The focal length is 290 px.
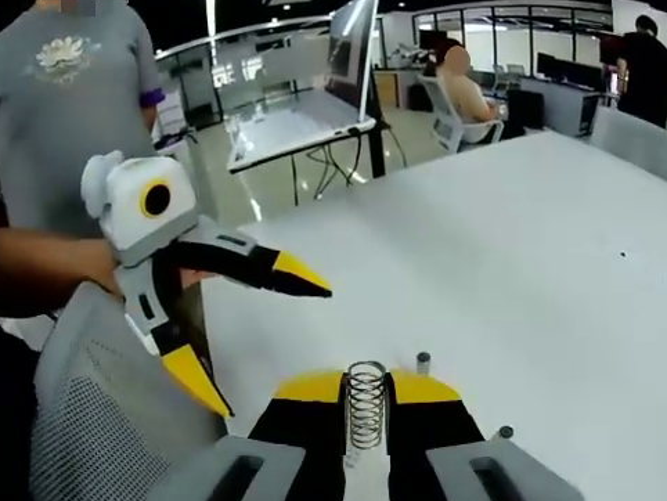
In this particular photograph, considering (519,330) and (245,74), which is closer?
(519,330)

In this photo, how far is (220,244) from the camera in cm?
21.8

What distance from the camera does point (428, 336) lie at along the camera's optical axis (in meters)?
0.295

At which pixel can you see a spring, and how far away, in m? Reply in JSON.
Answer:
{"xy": [364, 406], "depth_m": 0.109}

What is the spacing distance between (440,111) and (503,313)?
205.3 centimetres

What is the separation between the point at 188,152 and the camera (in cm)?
173.4

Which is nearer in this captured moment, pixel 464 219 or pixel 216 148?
pixel 464 219

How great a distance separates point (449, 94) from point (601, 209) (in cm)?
153.2

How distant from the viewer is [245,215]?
237.0cm

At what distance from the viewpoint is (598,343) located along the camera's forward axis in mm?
217

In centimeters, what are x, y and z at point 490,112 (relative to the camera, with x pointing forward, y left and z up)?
(165.6, -106.8, 95.6)

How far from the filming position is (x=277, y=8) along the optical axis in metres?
4.134

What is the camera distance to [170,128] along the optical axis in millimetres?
4515

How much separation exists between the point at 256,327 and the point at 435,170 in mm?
525

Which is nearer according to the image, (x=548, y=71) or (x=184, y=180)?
(x=184, y=180)

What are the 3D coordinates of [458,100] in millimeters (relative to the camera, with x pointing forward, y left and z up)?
(1621, -806, 991)

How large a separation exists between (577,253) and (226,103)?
6058 millimetres

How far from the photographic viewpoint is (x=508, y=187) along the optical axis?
0.528 metres
